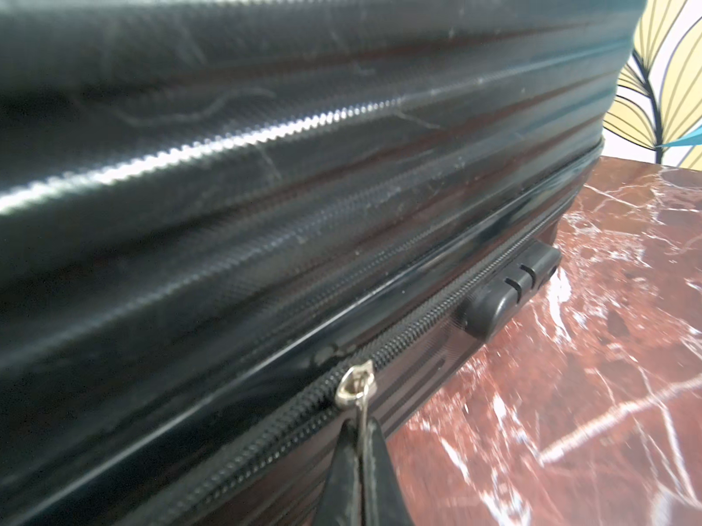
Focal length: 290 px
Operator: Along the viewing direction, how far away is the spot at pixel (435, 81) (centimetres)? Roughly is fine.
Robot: 7 cm.
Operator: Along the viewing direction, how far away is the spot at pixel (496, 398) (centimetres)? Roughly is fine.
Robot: 20 cm.
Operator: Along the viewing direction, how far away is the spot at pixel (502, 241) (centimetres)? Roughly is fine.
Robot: 13 cm.
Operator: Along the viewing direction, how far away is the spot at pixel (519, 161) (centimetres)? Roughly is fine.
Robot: 12 cm.
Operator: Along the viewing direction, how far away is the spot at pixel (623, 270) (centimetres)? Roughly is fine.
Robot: 28 cm.
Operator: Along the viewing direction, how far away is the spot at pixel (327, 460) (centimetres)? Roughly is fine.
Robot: 11 cm.
